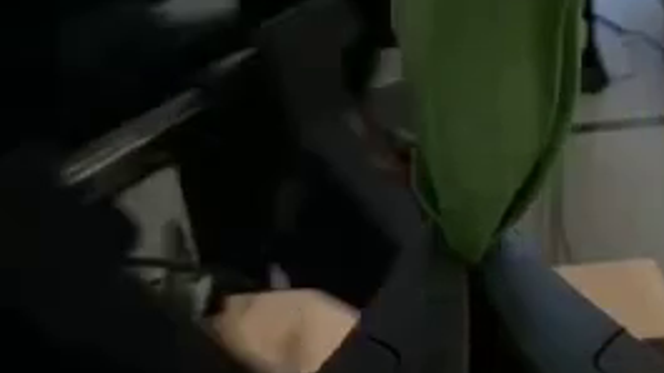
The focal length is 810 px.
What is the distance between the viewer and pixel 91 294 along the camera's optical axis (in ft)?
0.410

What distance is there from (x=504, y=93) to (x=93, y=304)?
0.227ft

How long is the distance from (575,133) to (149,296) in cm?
249.9

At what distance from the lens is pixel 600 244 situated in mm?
1996

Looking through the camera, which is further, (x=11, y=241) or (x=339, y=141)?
(x=339, y=141)

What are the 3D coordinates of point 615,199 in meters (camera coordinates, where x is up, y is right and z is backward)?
(-0.034, 0.768, -2.160)

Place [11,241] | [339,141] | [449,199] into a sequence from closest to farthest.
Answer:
[449,199]
[11,241]
[339,141]

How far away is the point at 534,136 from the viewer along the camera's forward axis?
0.094 metres

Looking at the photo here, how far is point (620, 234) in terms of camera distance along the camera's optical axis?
2.024 meters

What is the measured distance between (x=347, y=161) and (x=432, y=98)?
6.5 cm

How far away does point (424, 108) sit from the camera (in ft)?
0.318

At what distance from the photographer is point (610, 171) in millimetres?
2276

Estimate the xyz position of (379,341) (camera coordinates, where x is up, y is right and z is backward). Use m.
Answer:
(-0.013, 0.004, -0.072)

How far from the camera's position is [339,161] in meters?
0.159

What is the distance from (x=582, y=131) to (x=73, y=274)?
99.30 inches

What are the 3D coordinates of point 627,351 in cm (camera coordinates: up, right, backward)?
(-1.4, 2.5, -6.9)

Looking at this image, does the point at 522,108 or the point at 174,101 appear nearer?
the point at 522,108

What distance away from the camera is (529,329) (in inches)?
2.94

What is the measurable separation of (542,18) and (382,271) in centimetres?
7.6

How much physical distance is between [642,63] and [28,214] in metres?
3.000

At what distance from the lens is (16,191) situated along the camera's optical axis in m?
0.127

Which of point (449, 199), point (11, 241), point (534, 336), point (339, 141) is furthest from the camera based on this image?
point (339, 141)
